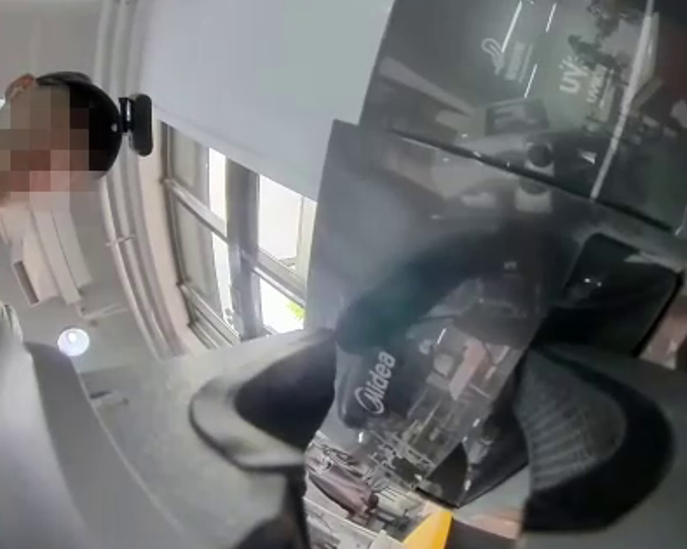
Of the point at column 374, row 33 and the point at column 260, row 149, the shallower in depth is the point at column 374, row 33.
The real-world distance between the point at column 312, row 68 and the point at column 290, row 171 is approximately 503 millimeters.
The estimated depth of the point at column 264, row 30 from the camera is 1027 millimeters.
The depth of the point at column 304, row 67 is 977 millimeters.
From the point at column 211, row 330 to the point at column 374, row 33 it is 4765 millimeters.
